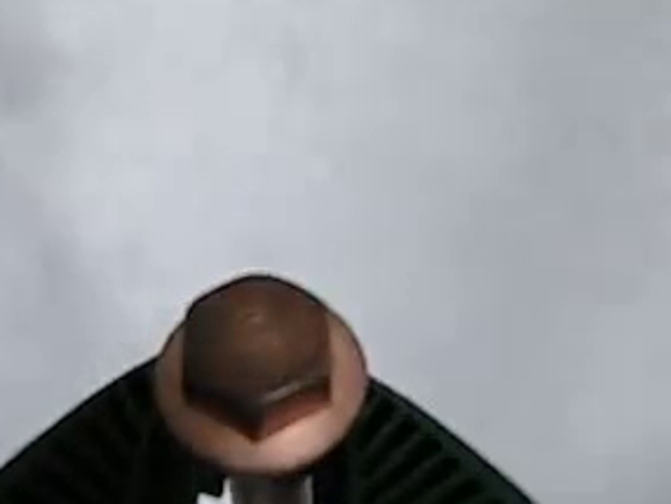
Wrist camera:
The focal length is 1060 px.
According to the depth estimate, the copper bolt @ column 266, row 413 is 107 millimetres from the camera.
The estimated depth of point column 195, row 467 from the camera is 115 millimetres.
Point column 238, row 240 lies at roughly 199 millimetres from the camera.
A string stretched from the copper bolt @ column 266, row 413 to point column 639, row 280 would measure 117 millimetres.
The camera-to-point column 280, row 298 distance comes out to 111 millimetres.
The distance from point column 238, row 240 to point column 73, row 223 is 31 millimetres.
